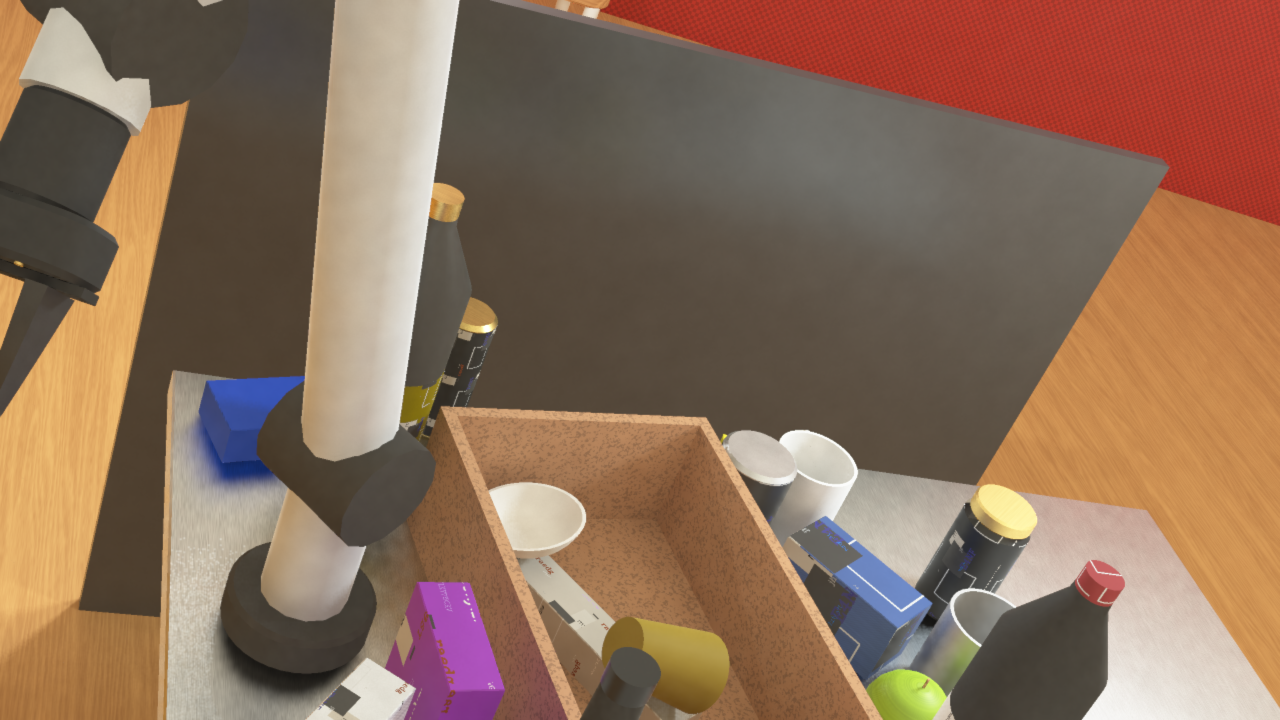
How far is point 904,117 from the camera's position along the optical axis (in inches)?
70.20

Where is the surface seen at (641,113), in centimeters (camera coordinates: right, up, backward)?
(0.2, 26.6, -170.8)

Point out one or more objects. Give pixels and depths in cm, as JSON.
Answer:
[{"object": "cup", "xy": [678, 660], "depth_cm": 119.4}, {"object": "box", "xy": [856, 595], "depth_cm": 140.2}]

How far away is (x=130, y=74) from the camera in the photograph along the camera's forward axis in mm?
842

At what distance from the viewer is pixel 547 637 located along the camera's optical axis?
3.756 ft

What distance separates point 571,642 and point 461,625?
10.12 inches

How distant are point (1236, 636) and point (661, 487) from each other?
1.769m

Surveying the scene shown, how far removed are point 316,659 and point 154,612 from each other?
90.0 cm

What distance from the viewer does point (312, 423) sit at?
42.98 inches

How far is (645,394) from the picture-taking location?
6.408 ft

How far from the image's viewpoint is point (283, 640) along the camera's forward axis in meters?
1.173

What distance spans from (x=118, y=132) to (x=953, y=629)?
834 mm

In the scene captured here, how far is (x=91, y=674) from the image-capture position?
1901mm

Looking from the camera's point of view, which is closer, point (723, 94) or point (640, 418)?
point (640, 418)

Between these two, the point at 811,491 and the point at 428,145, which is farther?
the point at 811,491

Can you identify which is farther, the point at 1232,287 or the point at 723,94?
the point at 1232,287

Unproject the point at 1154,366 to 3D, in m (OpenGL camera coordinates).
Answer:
(1.180, -0.015, -3.629)

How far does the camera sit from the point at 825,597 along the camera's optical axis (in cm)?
142.4
